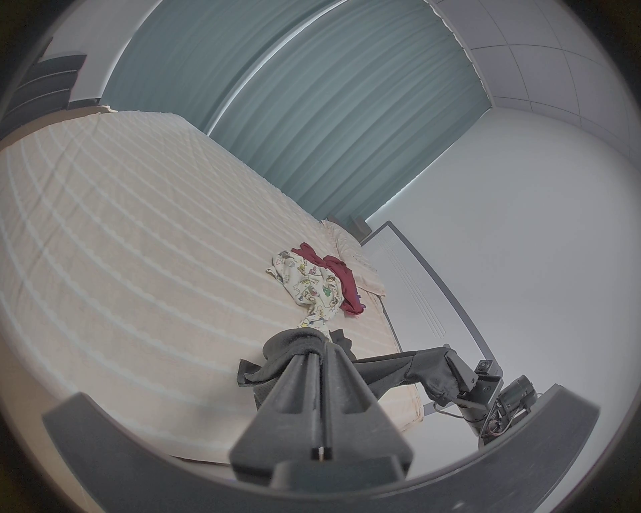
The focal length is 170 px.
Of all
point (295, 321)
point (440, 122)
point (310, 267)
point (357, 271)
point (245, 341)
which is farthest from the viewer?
point (440, 122)

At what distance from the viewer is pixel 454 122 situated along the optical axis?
1.266 metres

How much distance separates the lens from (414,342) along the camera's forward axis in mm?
873

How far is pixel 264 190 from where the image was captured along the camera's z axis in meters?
1.053

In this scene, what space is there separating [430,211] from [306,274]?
49.59 inches

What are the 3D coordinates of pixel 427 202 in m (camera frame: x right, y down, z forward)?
(0.966, -0.485, 1.366)

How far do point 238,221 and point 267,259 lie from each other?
0.663 ft

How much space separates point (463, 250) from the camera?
0.933 m

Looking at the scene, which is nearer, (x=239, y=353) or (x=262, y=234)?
(x=239, y=353)

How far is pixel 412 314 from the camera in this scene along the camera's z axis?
0.977 metres

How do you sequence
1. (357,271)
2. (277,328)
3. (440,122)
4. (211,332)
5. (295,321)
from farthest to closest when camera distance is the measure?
(440,122) → (357,271) → (295,321) → (277,328) → (211,332)

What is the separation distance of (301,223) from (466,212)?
1224 mm

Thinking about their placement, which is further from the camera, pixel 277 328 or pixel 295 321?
pixel 295 321

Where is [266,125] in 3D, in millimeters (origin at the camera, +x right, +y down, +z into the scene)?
(-455, -1112, 1217)

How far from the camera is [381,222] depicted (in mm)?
1714

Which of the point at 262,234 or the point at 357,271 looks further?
the point at 357,271

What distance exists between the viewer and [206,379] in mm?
246

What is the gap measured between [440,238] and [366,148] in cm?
104.5

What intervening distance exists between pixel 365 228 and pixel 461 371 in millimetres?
1712

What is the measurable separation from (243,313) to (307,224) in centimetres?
89.6

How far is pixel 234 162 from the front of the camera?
39.62 inches

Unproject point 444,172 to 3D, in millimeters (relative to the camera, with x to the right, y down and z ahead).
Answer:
(1209, -815, 1360)

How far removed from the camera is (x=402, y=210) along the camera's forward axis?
156.1 centimetres
